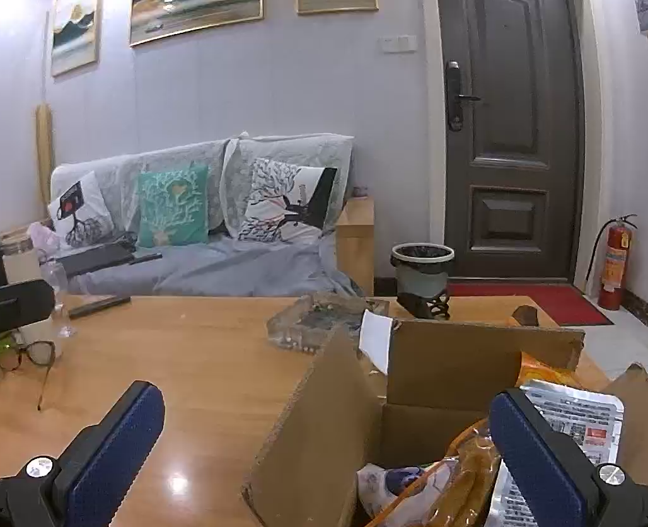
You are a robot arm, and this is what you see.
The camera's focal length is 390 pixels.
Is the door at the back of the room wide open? No, the door is closed.
Measure how much further back the point at (x=271, y=280) is relative to the wooden table located at (x=210, y=370). about 2.5 ft
Using depth, how far is the point at (x=457, y=343) from the open cardboard box located at (x=298, y=451)? about 0.4 ft
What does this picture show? A living room with an open cardboard box of packaged items on a wooden table, a sofa with cushions behind it, and a dark door with a fire extinguisher nearby, seen between two gripper fingers.
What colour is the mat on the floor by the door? Red.
More than 0.6 ft between the camera and the open cardboard box located at (x=298, y=451)? no
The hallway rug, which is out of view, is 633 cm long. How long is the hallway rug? 633 cm.
